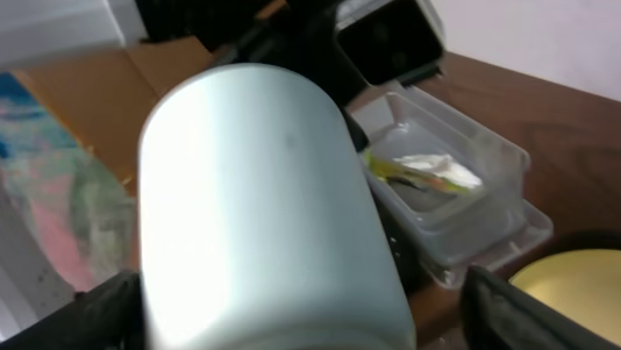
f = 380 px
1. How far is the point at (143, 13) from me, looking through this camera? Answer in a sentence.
The camera sees the point at (143, 13) at a depth of 219mm.
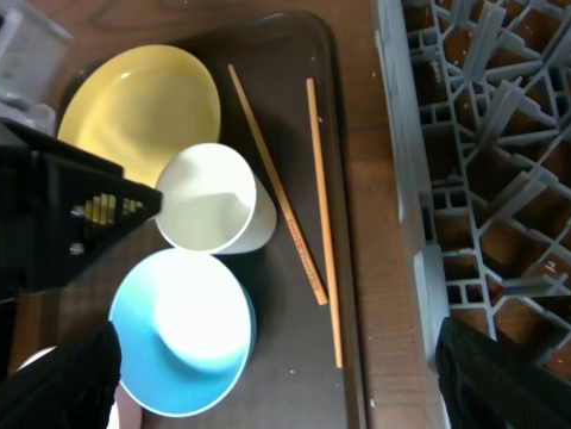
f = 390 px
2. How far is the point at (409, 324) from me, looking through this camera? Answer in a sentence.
The camera sees the point at (409, 324) at a depth of 288mm.
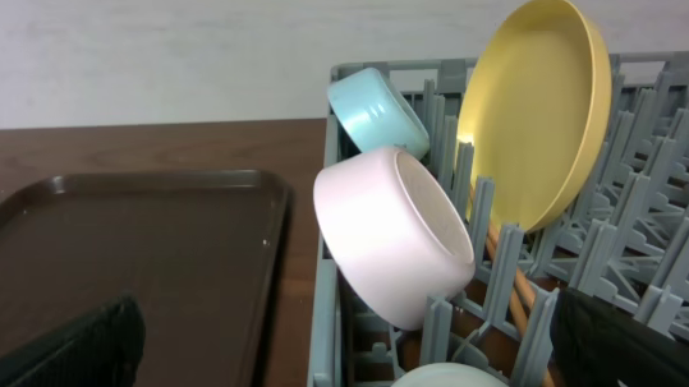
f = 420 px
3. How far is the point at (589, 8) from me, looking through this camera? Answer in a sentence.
The camera sees the point at (589, 8) at a depth of 539mm.
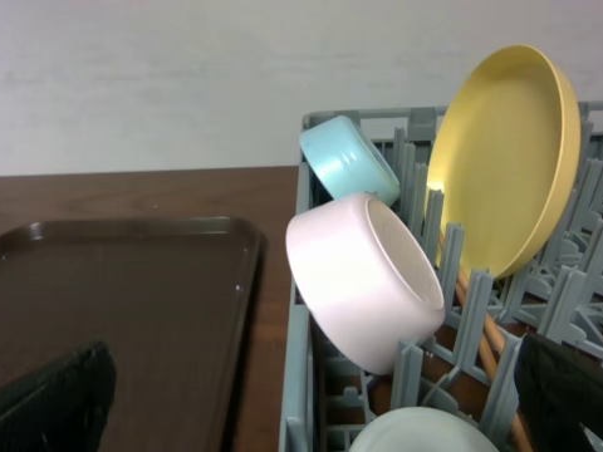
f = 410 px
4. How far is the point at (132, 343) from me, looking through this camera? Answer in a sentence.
The camera sees the point at (132, 343) at a depth of 326mm.
